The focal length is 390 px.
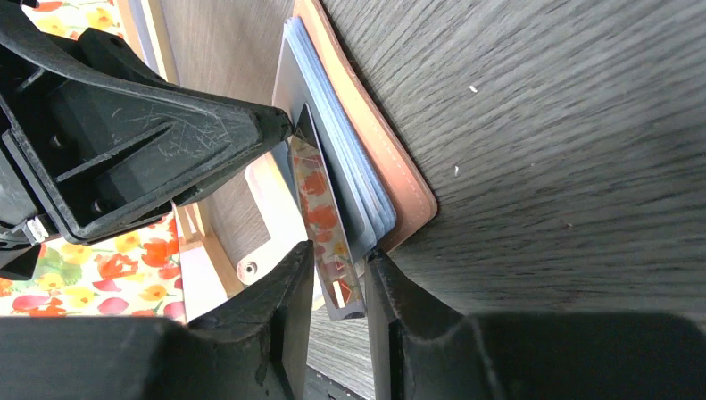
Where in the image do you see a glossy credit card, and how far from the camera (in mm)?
[325, 212], 152 mm

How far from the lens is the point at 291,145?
170 millimetres

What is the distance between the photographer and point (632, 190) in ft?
0.237

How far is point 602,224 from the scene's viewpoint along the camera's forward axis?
79 mm

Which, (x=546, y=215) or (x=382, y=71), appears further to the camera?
(x=382, y=71)

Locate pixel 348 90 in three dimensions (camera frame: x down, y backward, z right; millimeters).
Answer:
(-38, -136, -2)

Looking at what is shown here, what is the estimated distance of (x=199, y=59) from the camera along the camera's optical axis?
0.342 m

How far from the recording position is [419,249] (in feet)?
0.448

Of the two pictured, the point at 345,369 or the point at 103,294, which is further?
the point at 103,294

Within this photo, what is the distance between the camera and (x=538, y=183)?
0.291ft

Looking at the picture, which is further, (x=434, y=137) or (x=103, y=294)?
(x=103, y=294)

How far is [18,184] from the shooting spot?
0.146 m

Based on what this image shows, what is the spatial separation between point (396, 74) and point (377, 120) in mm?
15

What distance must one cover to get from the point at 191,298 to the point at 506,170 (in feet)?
1.658

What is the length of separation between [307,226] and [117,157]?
0.256 feet

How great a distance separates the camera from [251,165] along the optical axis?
241 millimetres

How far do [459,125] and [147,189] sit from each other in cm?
12.1

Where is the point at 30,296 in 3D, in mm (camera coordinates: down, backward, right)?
(102, -394, -339)
